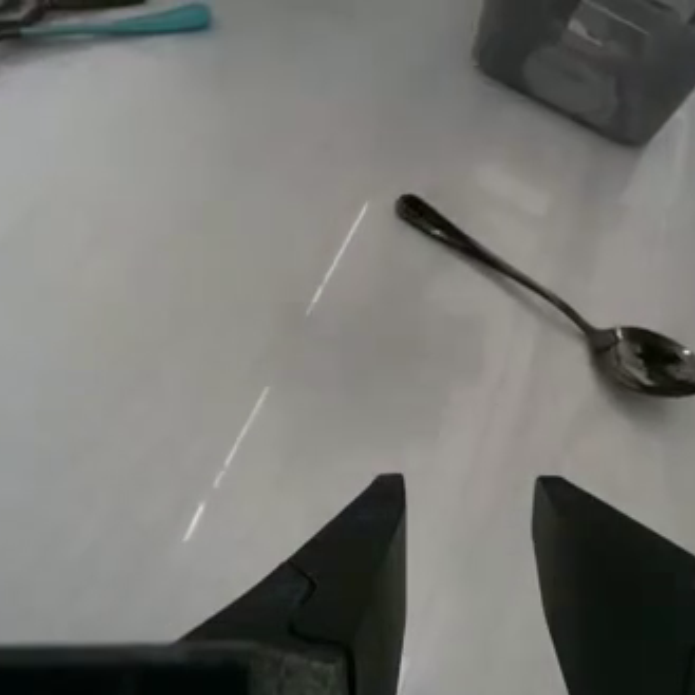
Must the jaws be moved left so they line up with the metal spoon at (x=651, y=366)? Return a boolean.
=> False
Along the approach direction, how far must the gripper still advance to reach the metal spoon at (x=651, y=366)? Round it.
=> Ignoring sideways offset, the metal spoon at (x=651, y=366) is ahead of the fingertips along the approach axis by 8 in.
